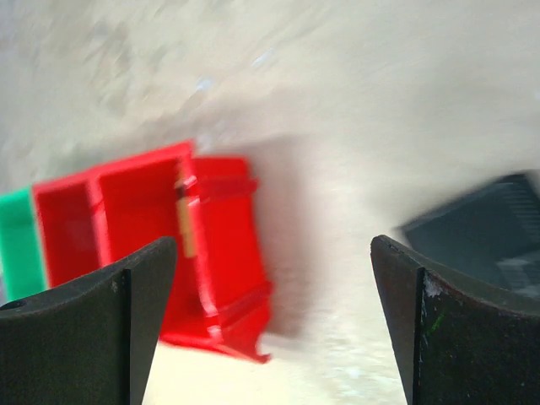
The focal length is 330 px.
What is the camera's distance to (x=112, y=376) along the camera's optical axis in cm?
9.2

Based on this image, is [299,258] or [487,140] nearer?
[487,140]

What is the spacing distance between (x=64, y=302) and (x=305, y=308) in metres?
0.223

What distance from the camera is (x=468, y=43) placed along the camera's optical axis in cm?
19.4

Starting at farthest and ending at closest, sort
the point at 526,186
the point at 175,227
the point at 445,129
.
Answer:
the point at 175,227, the point at 445,129, the point at 526,186

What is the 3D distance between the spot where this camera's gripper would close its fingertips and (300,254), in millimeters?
126

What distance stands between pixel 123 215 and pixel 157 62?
0.528ft

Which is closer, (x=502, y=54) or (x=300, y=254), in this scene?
(x=502, y=54)

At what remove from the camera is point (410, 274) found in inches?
4.21

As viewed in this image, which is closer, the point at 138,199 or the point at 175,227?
the point at 138,199

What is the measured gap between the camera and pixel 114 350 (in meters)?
0.093

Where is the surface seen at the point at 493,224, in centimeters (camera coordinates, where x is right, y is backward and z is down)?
(12.0, -18.0, 0.9)

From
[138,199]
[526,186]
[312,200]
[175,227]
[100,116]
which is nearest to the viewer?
[526,186]

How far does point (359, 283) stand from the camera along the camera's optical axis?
24.8 cm

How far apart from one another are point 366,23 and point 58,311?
0.239 meters

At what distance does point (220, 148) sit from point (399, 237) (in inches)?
6.78

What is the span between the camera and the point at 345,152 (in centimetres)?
24.2

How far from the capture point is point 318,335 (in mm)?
271

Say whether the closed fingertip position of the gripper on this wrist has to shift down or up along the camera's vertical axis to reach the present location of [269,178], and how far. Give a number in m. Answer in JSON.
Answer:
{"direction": "up", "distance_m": 0.040}

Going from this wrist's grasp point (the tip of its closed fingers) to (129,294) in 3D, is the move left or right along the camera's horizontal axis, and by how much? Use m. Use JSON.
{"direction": "left", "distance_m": 0.044}

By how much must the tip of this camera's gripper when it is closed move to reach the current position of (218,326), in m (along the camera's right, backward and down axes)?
(-0.038, -0.073, 0.064)

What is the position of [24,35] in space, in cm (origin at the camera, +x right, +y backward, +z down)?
(-36.3, -47.3, -24.7)

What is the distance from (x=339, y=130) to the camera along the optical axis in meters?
0.242

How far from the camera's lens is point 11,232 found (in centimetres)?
41.7

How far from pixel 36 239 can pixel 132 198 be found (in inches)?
9.40

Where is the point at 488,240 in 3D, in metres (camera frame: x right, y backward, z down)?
(0.118, -0.183, 0.019)

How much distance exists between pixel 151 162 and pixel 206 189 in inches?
1.89
